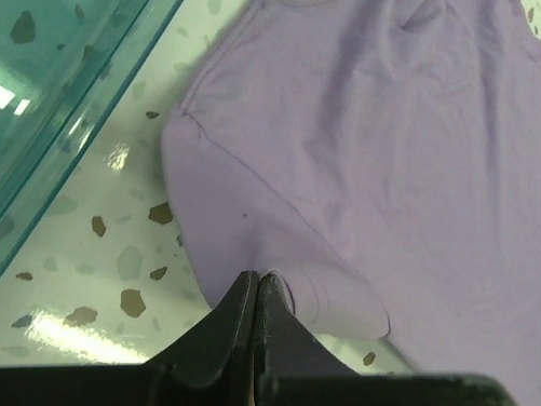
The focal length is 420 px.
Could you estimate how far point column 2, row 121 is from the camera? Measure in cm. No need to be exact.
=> 25 cm
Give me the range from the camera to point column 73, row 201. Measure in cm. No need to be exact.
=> 27 cm
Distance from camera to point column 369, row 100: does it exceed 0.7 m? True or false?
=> False
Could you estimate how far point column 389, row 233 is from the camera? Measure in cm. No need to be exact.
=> 41 cm
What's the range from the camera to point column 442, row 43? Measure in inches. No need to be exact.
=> 17 in
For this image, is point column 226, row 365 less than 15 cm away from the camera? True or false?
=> True
